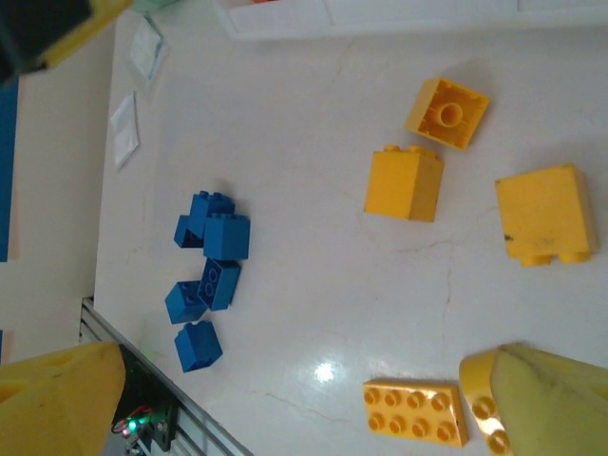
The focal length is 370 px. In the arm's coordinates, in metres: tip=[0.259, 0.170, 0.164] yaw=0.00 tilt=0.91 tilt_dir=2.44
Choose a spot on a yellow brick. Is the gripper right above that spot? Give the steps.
Yellow brick: at (404, 185)
Spot straight below the gripper: (501, 305)
Offset right in the picture ≈ -0.041 m
Offset up in the picture ≈ 0.067 m
Picture right, in the arm's axes = (cos(yaw), sin(yaw)) = (cos(0.00), sin(0.00)) = (1.000, 0.000)
Picture up, in the arm's axes = (-sin(yaw), cos(yaw)) = (0.000, 1.000)
Move = offset right · picture right + offset up · picture up = -0.041 · (1.000, 0.000) + 0.067 · (0.000, 1.000) = (-0.041, 0.067) m
Target = tip + move = (0.259, 0.170) + (-0.041, 0.067) = (0.218, 0.237) m
Distance to move = √((-0.041)² + 0.067²) = 0.079 m
Lined up (within 0.02 m)? 0.079 ≥ 0.02, so no
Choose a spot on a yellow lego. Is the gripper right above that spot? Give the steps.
Yellow lego: at (446, 113)
Spot straight below the gripper: (501, 305)
Offset right in the picture ≈ -0.021 m
Offset up in the picture ≈ 0.108 m
Picture right, in the arm's axes = (cos(yaw), sin(yaw)) = (cos(0.00), sin(0.00)) = (1.000, 0.000)
Picture up, in the arm's axes = (-sin(yaw), cos(yaw)) = (0.000, 1.000)
Move = offset right · picture right + offset up · picture up = -0.021 · (1.000, 0.000) + 0.108 · (0.000, 1.000) = (-0.021, 0.108) m
Target = tip + move = (0.259, 0.170) + (-0.021, 0.108) = (0.238, 0.278) m
Distance to move = √((-0.021)² + 0.108²) = 0.110 m
Lined up (within 0.02 m)? 0.110 ≥ 0.02, so no
